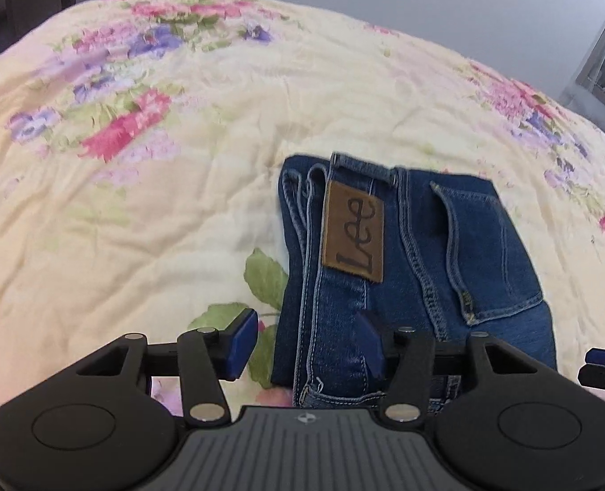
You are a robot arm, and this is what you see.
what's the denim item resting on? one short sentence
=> It's resting on a cream cover with a floral print.
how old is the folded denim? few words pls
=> Can't tell from a photo.
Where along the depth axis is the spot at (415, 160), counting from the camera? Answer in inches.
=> 14.8 inches or so.
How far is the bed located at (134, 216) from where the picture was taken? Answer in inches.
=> It's 9.5 inches away.
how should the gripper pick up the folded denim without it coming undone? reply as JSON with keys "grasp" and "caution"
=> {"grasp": "pinch all the folded layers together", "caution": "lift slowly and keep it level so it doesn't unfold"}
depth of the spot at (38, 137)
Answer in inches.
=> Depth: 10.7 inches.
